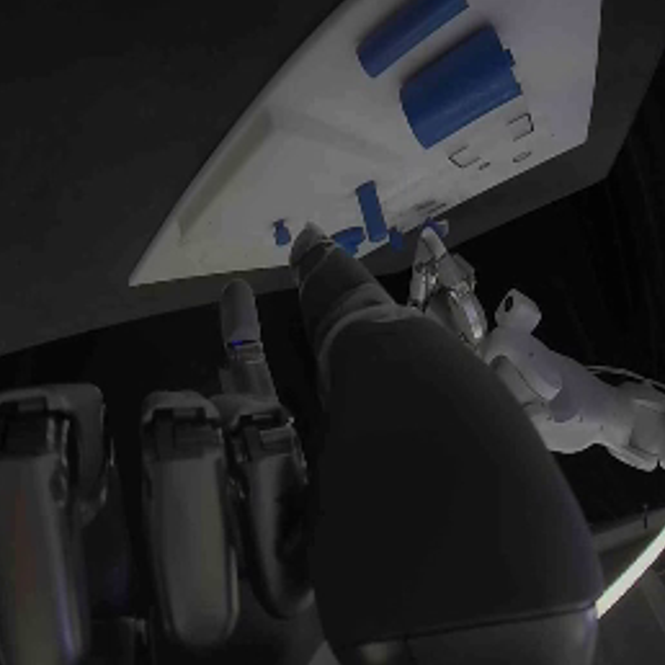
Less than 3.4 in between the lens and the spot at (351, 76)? No.
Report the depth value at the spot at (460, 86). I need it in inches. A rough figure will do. Depth: 6 in.
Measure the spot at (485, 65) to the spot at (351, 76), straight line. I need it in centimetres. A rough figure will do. ~7 cm
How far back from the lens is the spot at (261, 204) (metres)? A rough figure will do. I'd say 0.23 m.
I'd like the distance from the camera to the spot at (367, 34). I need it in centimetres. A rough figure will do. About 13 cm.
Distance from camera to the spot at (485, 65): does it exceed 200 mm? No.
